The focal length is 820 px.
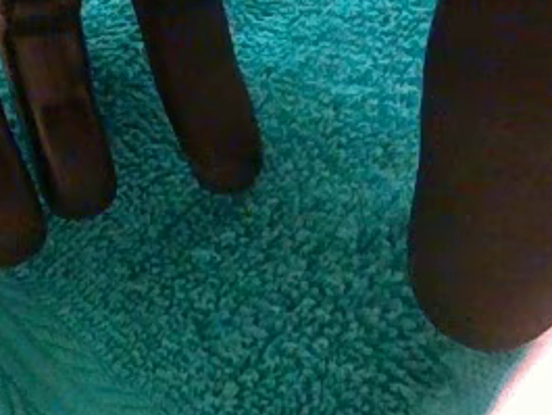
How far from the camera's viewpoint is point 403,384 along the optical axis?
125 mm

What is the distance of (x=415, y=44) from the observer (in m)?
0.161

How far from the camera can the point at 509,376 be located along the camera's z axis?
0.410 feet

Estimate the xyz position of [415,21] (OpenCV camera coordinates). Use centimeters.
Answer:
(2.5, -3.4, 16.4)

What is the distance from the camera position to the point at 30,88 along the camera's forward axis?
13.9 centimetres

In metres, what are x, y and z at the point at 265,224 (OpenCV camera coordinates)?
(-0.002, 0.003, 0.145)

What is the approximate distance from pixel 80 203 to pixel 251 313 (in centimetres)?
3.7

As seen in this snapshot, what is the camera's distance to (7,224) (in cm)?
13.1

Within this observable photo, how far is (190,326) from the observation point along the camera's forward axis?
135mm

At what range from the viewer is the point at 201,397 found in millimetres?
128

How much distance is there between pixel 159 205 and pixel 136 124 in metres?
0.019

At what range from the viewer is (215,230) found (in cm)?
14.6

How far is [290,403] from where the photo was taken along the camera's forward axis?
12.5cm

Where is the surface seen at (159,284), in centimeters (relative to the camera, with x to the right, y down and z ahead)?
(-2.0, 1.3, 14.1)
